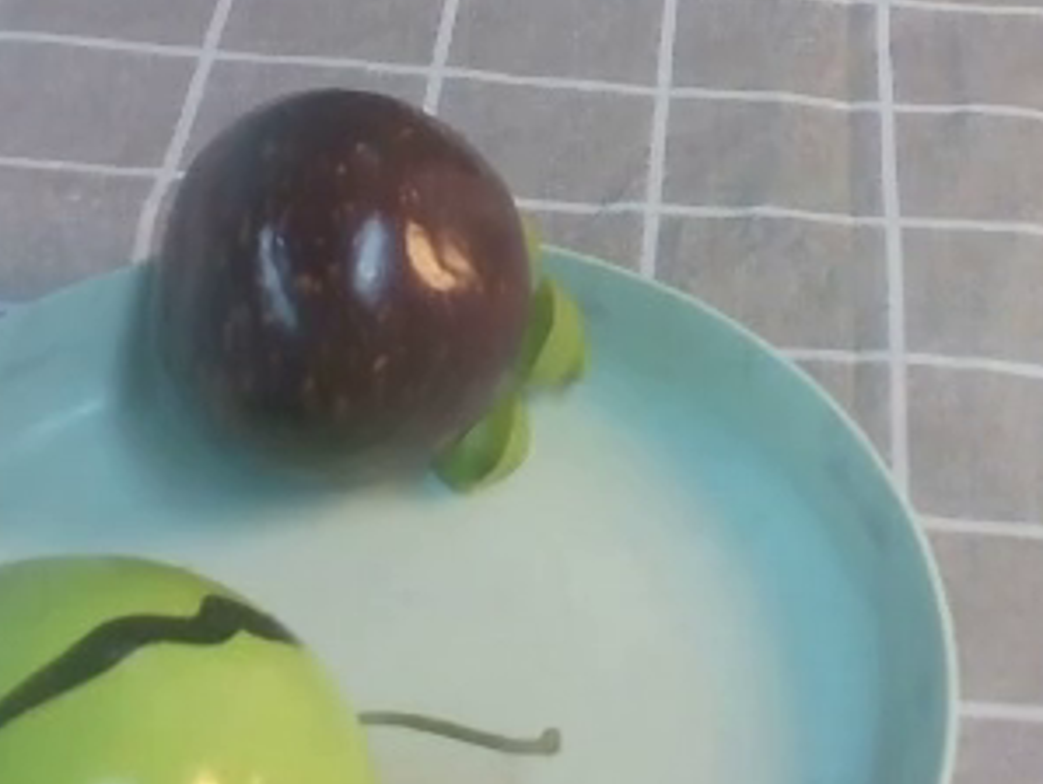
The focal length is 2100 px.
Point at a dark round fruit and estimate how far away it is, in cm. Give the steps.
Position in the image: (337, 281)
Edges: (314, 466), (371, 92)
Span in the image = √((371 − 314)² + (466 − 92)²) = 378 px
True span ≈ 6.3 cm
Distance = focal length × true span ÷ span in the image = 2100 × 6.3 ÷ 378 = 35.0 cm
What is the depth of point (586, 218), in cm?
42.7
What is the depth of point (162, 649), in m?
0.25
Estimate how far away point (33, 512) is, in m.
0.35
